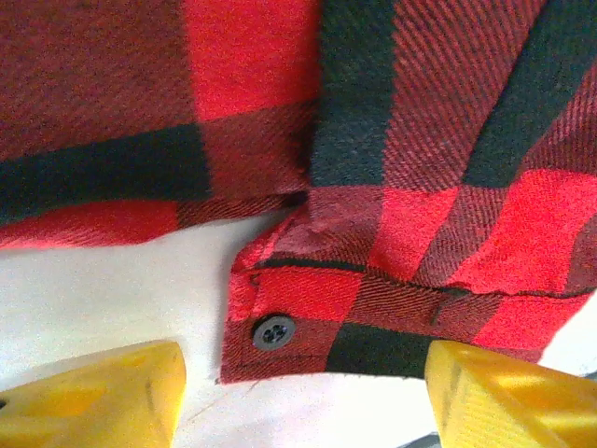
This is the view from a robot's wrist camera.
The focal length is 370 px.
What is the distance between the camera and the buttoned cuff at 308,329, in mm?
It's roughly 103 mm from the lens.

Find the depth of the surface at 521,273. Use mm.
I'd say 94 mm.

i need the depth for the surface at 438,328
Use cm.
That's 10.5 cm.

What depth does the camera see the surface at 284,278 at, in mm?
The depth is 91 mm.

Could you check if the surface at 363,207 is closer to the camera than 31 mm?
no

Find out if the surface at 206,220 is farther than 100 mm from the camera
no

